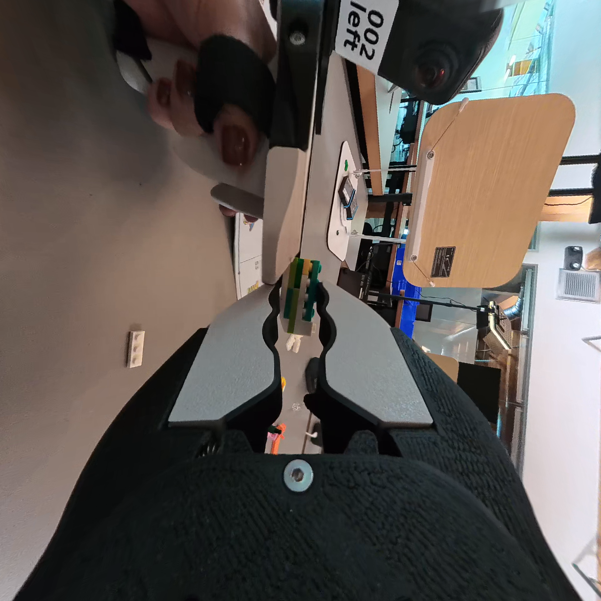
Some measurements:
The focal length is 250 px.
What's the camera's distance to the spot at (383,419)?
I'd estimate 2.5 in.

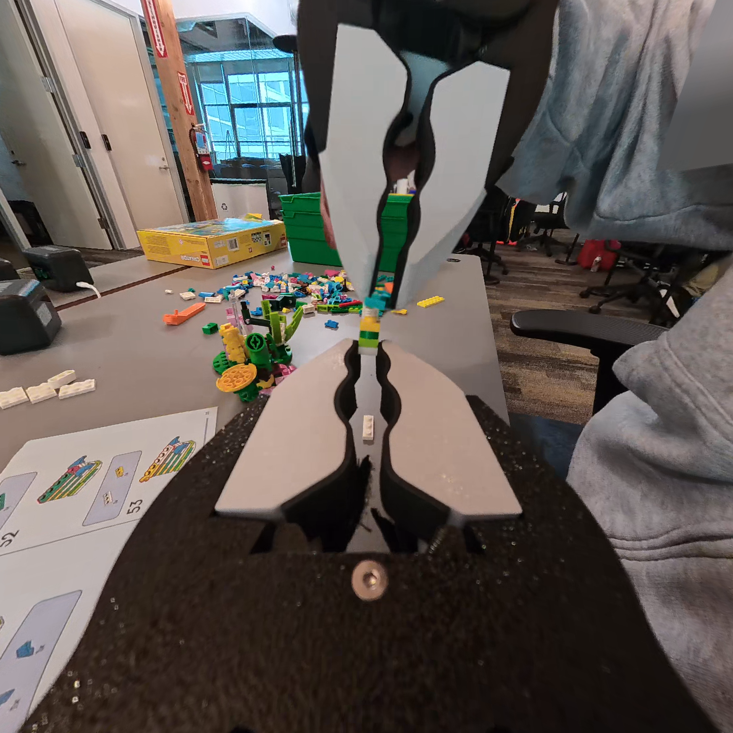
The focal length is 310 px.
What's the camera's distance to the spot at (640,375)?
I'd estimate 7.7 in.

